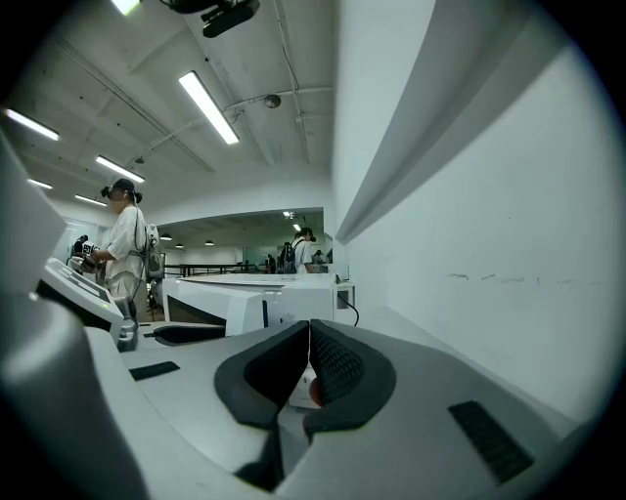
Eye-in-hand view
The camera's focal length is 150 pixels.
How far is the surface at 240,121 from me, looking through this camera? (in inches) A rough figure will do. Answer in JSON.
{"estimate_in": 70}
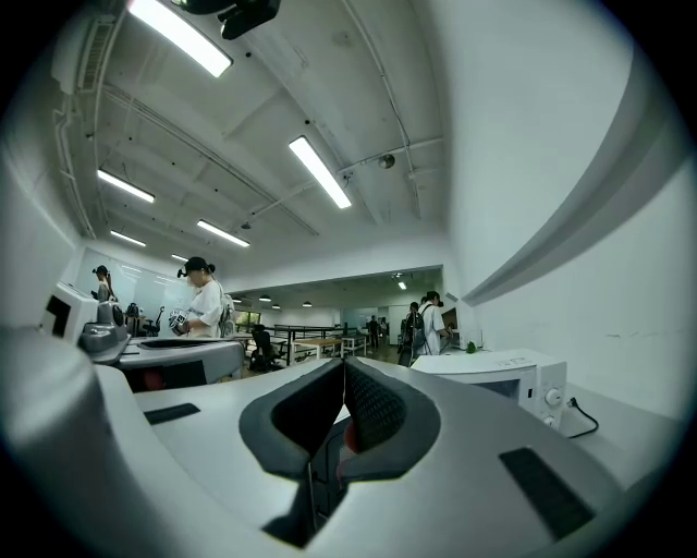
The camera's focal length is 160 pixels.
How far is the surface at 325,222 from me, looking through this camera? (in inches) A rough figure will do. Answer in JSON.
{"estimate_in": 141}
